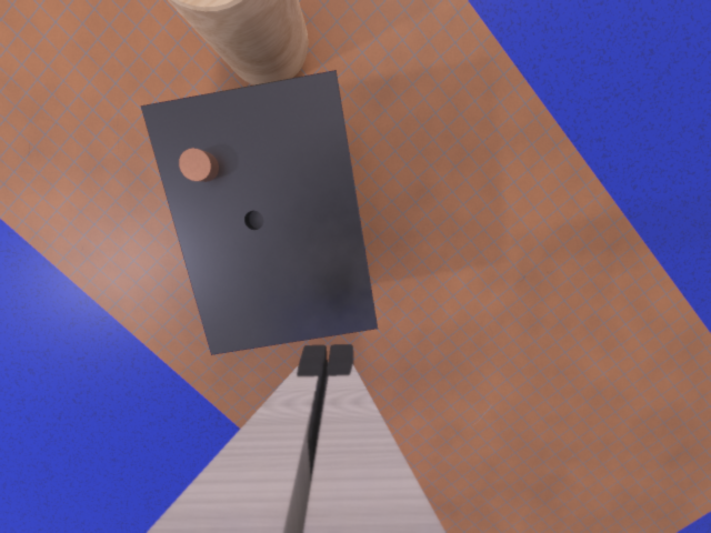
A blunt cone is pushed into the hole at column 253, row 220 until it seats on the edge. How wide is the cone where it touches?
approx. 0.8 centimeters
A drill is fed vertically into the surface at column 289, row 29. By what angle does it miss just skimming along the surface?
approx. 0 degrees
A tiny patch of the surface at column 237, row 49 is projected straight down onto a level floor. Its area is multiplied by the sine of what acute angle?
approx. 0 degrees
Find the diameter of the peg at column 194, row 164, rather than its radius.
approx. 1.2 centimeters
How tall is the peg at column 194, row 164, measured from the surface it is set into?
approx. 0.7 centimeters
